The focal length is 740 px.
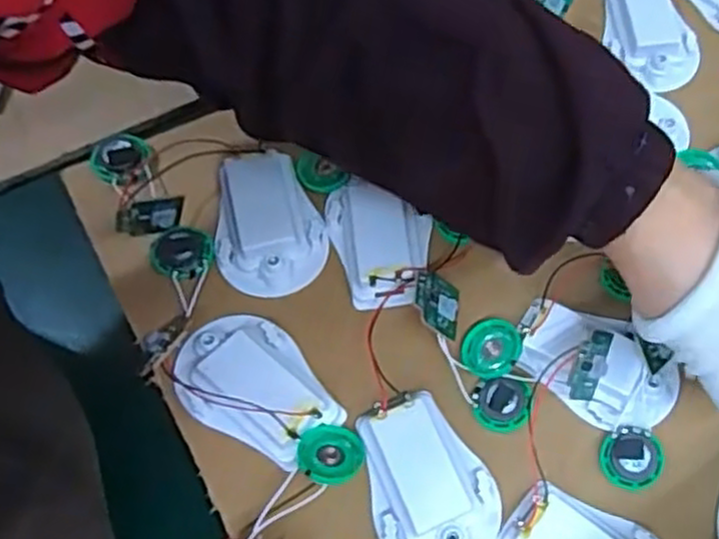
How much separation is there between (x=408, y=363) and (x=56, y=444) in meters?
0.146

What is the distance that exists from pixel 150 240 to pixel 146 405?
0.084 m

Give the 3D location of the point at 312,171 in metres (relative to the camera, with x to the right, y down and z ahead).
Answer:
(-0.020, -0.049, 0.400)

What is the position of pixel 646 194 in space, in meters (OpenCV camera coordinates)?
(0.102, -0.026, 0.248)

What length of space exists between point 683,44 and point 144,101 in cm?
31.4

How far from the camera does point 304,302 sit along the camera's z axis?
1.227 feet

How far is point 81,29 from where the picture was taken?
0.282 metres

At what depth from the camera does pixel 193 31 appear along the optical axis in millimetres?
278

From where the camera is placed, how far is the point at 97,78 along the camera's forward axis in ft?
1.525

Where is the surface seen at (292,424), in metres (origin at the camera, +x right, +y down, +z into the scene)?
(-0.026, 0.067, 0.324)

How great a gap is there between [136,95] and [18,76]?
166 millimetres

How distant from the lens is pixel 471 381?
13.32 inches

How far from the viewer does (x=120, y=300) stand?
15.03 inches

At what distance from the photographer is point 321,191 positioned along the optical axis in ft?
1.302

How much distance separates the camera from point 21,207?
16.51 inches

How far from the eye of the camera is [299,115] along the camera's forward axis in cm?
30.1

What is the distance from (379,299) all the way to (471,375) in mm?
60
